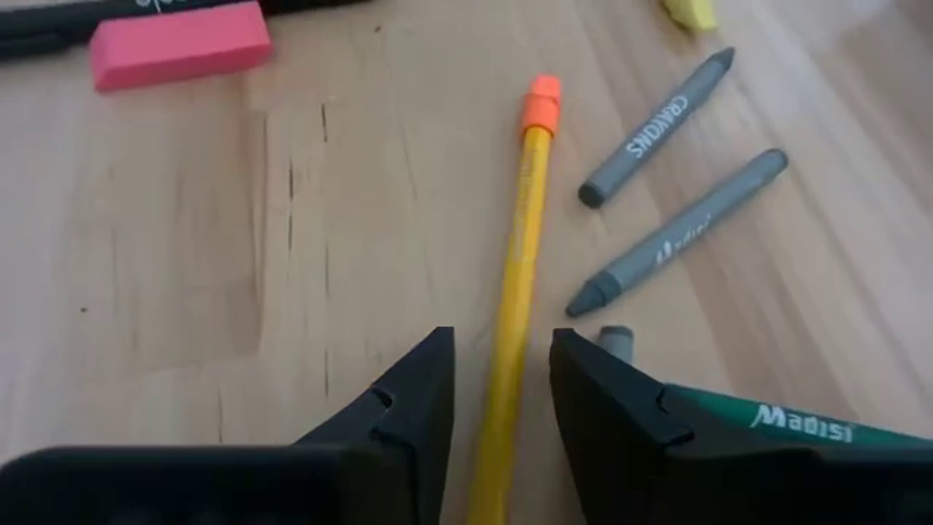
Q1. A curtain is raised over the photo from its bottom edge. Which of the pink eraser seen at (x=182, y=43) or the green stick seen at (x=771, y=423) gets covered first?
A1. the green stick

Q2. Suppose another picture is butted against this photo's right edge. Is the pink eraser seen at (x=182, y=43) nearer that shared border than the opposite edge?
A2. no

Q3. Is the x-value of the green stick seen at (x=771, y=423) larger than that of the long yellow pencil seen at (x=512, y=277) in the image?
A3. yes

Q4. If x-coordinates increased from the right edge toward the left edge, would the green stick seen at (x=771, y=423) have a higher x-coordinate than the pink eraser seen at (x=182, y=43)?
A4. no

